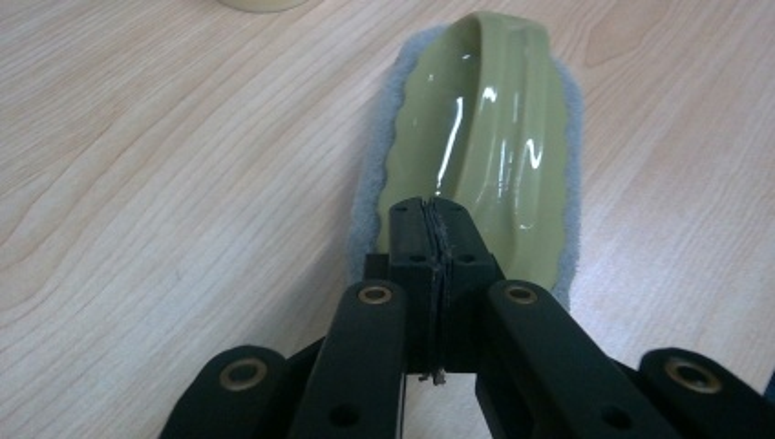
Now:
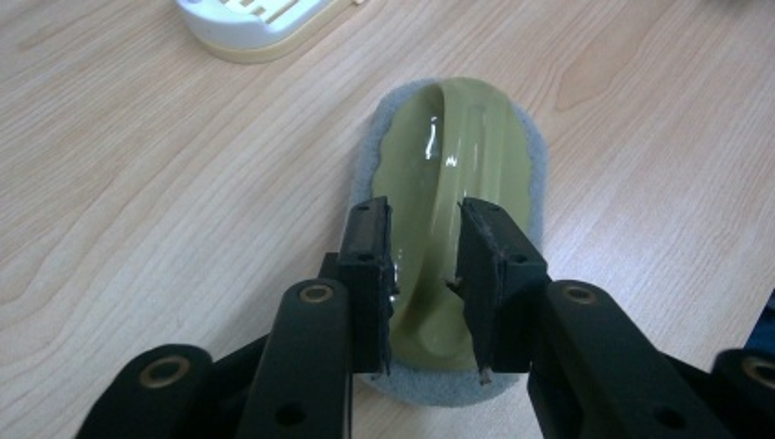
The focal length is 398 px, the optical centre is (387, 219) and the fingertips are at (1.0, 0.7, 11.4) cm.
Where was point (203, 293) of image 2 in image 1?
[207, 244]
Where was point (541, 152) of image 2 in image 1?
[577, 101]
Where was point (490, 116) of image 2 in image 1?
[533, 48]
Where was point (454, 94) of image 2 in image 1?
[493, 21]
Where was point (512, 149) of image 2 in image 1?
[552, 90]
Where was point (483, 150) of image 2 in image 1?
[525, 85]
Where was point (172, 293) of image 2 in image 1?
[173, 244]
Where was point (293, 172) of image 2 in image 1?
[307, 121]
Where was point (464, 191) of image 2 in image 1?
[502, 134]
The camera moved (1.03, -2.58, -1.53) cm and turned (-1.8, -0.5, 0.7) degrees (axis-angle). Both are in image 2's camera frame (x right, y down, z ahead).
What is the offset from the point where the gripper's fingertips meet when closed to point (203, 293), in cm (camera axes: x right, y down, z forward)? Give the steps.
In image 1: (207, 244)
Lens distortion: small
Corrected for the turn = (207, 244) rotated by (1.8, 0.5, -0.7) degrees = (212, 234)
Parallax in y = 234 − 293 = -59 px
Pixels from centre = 234 − 219 = 15 px
Depth = (focal length × move down − pixels from centre × move ahead) ÷ parallax = (398 × (-2.58) − 15 × (-1.53)) ÷ (-59) = (-1026.84 − (-22.95)) ÷ (-59) = -1003.89 ÷ (-59) = 17.0 cm
Right of the camera = (x − centre x) × depth ÷ focal length = (203 − 387) × 17.0 ÷ 398 = -7.9 cm
Down from the camera = (y − centre y) × depth ÷ focal length = (293 − 219) × 17.0 ÷ 398 = 3.2 cm
Offset = (right, down, depth) − fingertips = (-7.9, 3.2, 17.0) − (1.0, 0.7, 11.4) = (-8.9, 2.5, 5.6) cm
If I closed now, would that point be between the fingertips? no
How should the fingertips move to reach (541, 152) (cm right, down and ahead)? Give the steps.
In image 1: (577, 101)
Lens distortion: small
Corrected for the turn = (577, 101) rotated by (1.8, 0.5, -0.7) degrees = (582, 84)
Parallax in y = 84 − 152 = -68 px
Pixels from centre = 84 − 219 = -135 px
Depth = (focal length × move down − pixels from centre × move ahead) ÷ parallax = (398 × (-2.58) − (-135) × (-1.53)) ÷ (-68) = (-1026.84 − 206.55) ÷ (-68) = -1233.39 ÷ (-68) = 18.1 cm
Right of the camera = (x − centre x) × depth ÷ focal length = (541 − 387) × 18.1 ÷ 398 = 7.0 cm
Down from the camera = (y − centre y) × depth ÷ focal length = (152 − 219) × 18.1 ÷ 398 = -3.0 cm
Offset = (right, down, depth) − fingertips = (7.0, -3.0, 18.1) − (1.0, 0.7, 11.4) = (6.0, -3.7, 6.7) cm
If I closed now, would that point be between the fingertips? no
